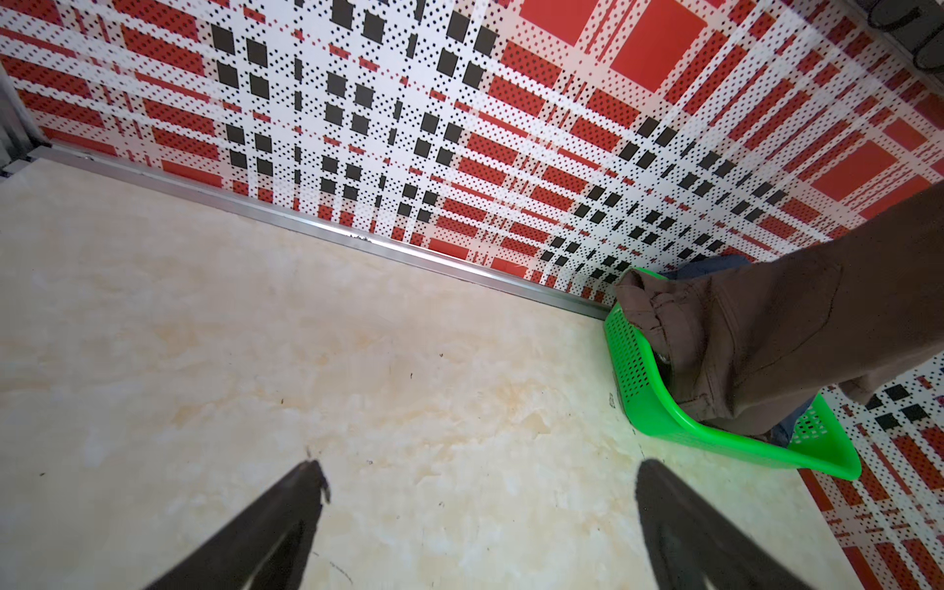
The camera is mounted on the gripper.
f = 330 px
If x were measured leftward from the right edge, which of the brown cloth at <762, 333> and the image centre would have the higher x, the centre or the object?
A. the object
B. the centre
B

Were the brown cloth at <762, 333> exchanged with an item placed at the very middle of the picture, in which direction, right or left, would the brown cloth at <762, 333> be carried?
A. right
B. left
B

